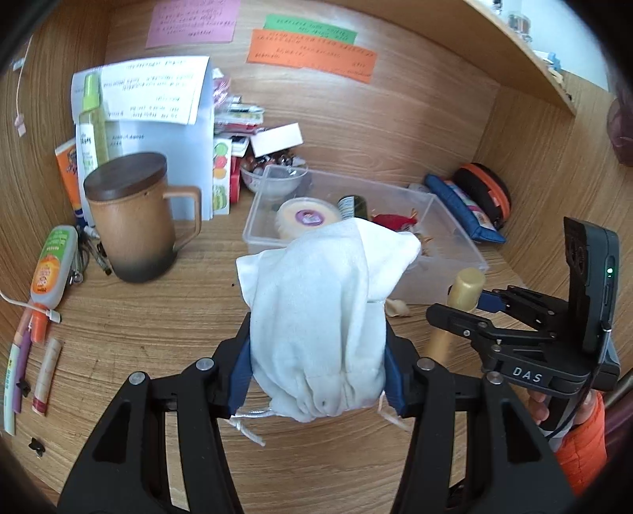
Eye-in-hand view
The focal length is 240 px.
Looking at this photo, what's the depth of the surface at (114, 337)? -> 6.2 inches.
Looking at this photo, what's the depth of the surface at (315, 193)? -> 13.3 inches.
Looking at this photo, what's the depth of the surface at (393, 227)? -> 11.3 inches.
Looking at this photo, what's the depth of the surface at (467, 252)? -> 10.1 inches.
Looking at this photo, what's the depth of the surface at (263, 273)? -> 4.2 inches.
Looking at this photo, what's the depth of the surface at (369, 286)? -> 4.0 inches.
